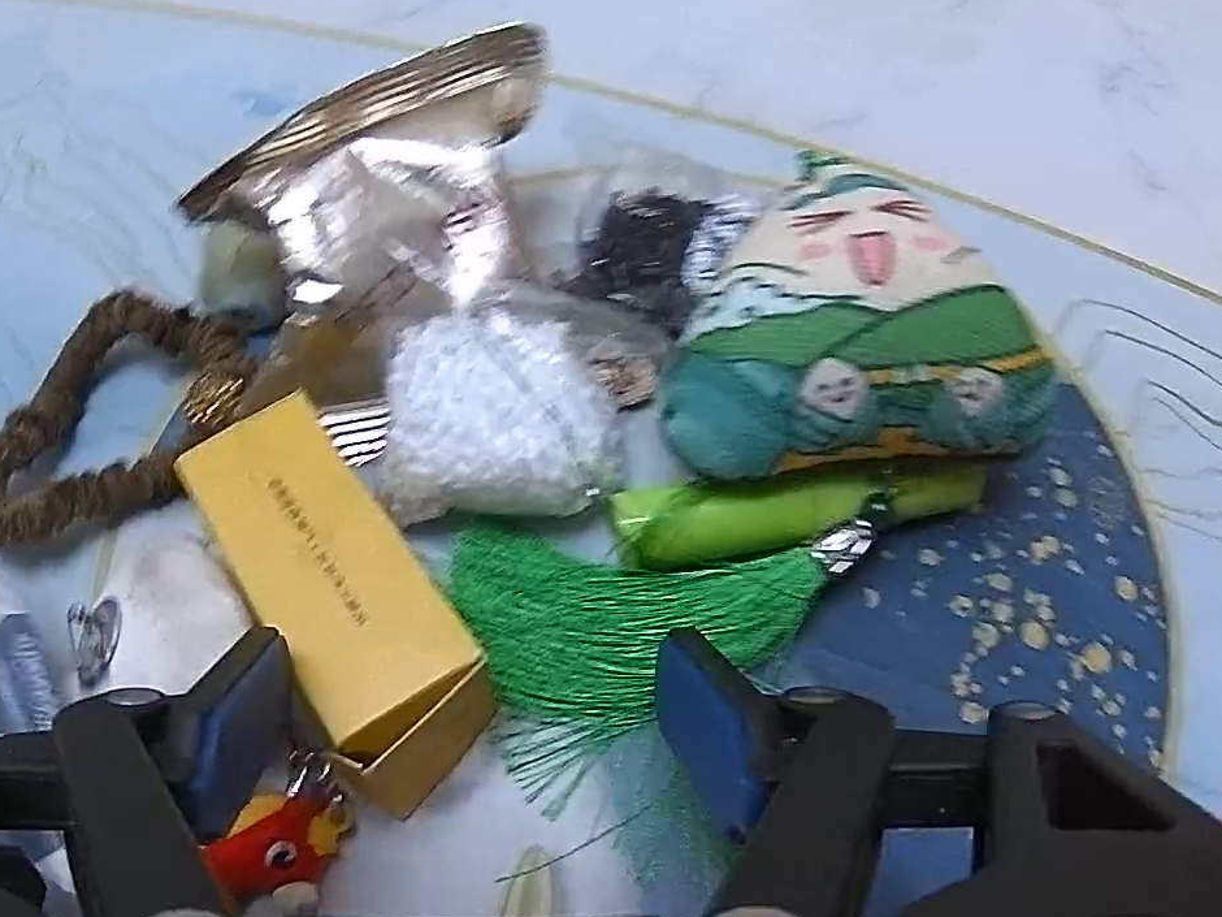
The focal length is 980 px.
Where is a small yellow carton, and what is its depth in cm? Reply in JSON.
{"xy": [385, 661], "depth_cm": 16.0}
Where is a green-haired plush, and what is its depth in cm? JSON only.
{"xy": [854, 332], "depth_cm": 16.7}
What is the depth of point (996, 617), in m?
0.182
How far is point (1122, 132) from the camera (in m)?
0.260
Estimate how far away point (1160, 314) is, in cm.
22.0
